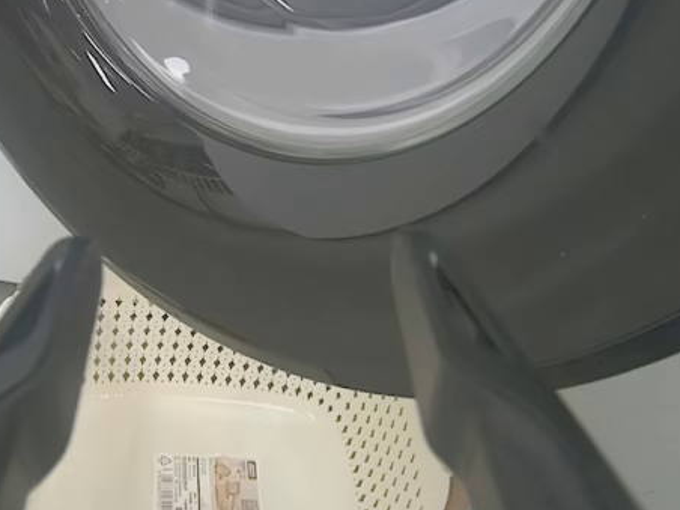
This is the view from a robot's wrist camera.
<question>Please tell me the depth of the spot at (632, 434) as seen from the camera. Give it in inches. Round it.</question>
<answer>About 28 inches.</answer>
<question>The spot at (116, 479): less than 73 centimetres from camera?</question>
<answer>Yes.</answer>
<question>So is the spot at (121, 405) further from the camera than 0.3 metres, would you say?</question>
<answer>Yes.</answer>
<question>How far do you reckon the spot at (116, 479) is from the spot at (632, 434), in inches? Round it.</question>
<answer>About 17 inches apart.</answer>
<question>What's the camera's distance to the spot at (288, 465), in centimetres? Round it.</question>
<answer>Around 58 centimetres.</answer>
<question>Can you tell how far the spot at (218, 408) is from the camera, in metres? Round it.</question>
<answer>Somewhere near 0.60 metres.</answer>
